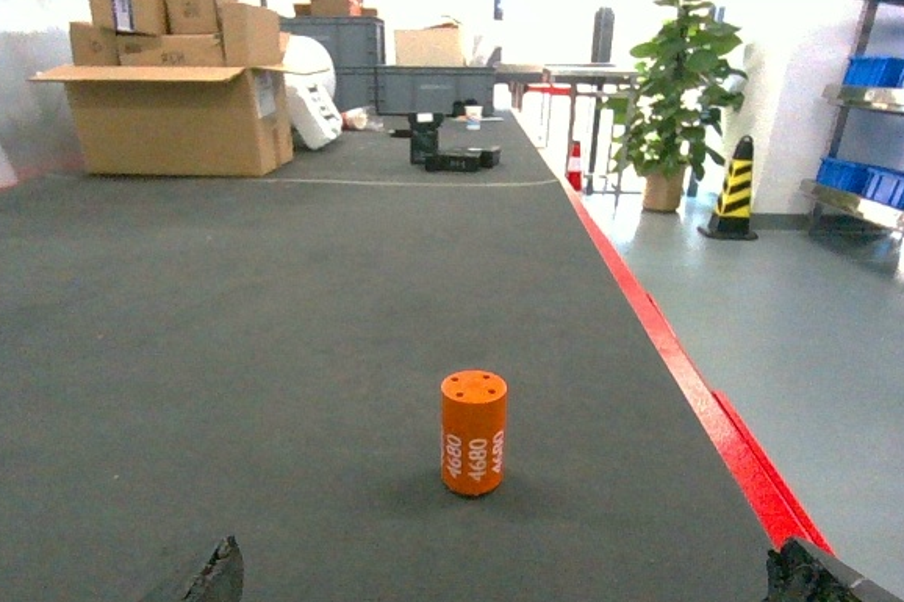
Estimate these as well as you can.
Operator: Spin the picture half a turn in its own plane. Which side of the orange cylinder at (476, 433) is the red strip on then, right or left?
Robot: left
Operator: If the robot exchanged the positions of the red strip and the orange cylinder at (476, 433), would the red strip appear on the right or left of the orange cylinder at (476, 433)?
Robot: left
